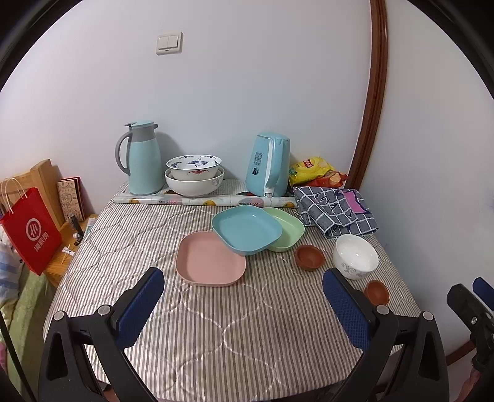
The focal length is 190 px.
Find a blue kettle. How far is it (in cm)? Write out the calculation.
Pixel: (266, 179)
Endpoints: (249, 163), (289, 166)
Size in the image = √((289 - 249)² + (166 - 163)²) = 40 px
Real size ≈ 13.1 cm
Depth = focal length × real size / size in the image = 190 × 13.1 / 40 = 62.2 cm
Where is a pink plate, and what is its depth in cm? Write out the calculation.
Pixel: (204, 261)
Endpoints: (176, 258), (245, 258)
Size in the image = 245 - 176 = 69 px
Real size ≈ 14.6 cm
Depth = focal length × real size / size in the image = 190 × 14.6 / 69 = 40.2 cm
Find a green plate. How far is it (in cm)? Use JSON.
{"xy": [294, 228], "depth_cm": 50.8}
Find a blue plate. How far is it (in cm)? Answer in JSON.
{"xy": [247, 229], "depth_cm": 44.6}
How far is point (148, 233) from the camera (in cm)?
44.9
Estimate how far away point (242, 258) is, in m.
0.391
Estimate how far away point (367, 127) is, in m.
0.613
